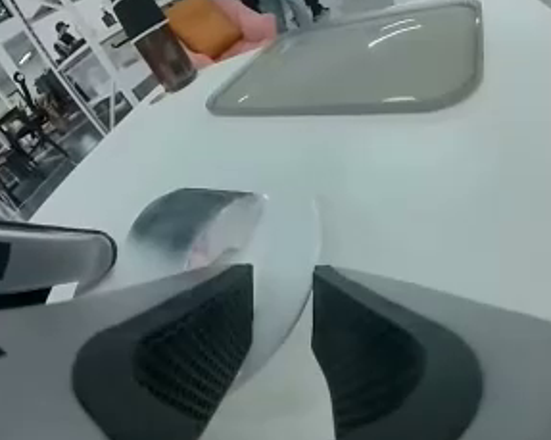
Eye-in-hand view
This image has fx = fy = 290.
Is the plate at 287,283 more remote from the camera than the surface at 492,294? yes
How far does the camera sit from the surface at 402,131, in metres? about 0.210 metres
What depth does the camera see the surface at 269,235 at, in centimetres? about 21.3 centimetres
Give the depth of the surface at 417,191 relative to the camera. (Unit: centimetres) about 17.7 centimetres
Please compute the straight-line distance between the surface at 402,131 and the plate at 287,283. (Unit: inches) about 5.6 inches
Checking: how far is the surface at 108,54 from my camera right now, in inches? about 60.3 inches
